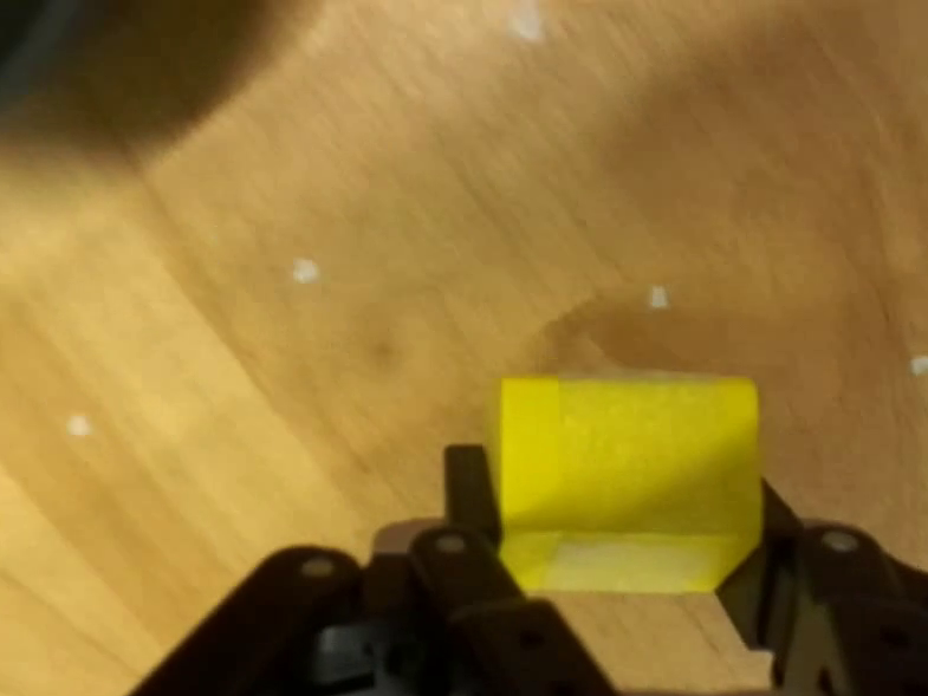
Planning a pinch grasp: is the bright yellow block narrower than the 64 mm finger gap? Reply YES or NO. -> YES
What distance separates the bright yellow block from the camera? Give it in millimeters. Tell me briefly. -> 140 mm or so.
